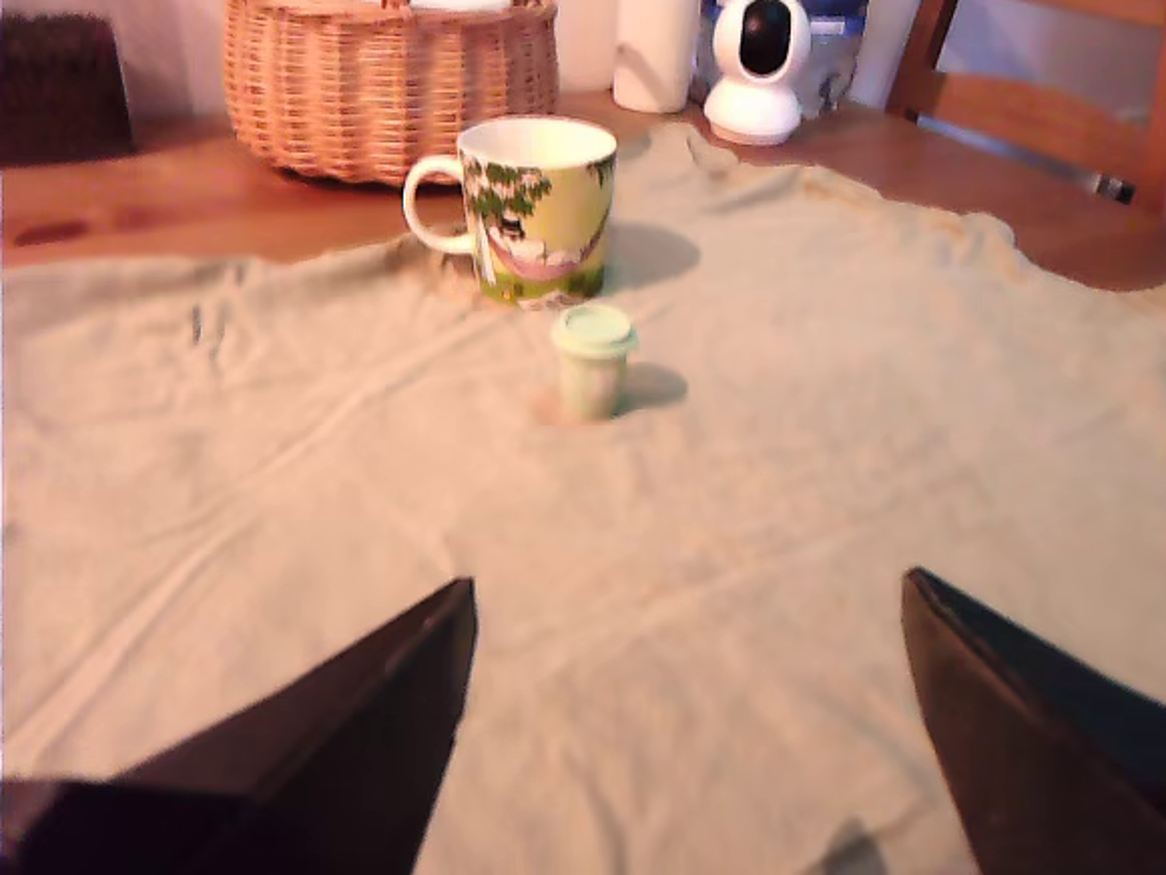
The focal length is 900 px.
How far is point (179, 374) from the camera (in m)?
0.39
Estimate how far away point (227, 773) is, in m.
0.08
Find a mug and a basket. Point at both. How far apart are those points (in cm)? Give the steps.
Mug: at (536, 173), depth ≈ 43.3 cm
Basket: at (346, 91), depth ≈ 55.0 cm
Difference in the image plane ≈ 15.1 cm
Depth difference = 55.0 − 43.3 = 11.7 cm
Distance = √(difference in the image plane² + depth difference²) = √(15.1² + 11.7²) = 19.1 cm
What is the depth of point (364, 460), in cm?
35.4
